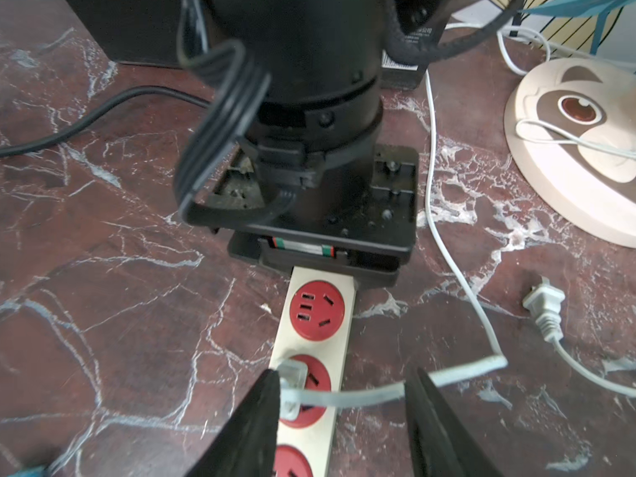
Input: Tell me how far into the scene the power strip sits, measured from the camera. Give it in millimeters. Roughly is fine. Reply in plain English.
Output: Roughly 161mm from the viewpoint.
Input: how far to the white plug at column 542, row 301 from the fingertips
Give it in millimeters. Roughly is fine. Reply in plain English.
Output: Approximately 195mm.
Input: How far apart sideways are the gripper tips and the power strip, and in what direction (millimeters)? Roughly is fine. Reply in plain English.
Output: Close to 23mm to the left.
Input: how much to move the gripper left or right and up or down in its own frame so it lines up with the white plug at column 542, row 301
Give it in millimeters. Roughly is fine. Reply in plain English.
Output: You'd move 152mm to the right and 59mm down.
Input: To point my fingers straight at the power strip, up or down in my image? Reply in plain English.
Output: The answer is down.
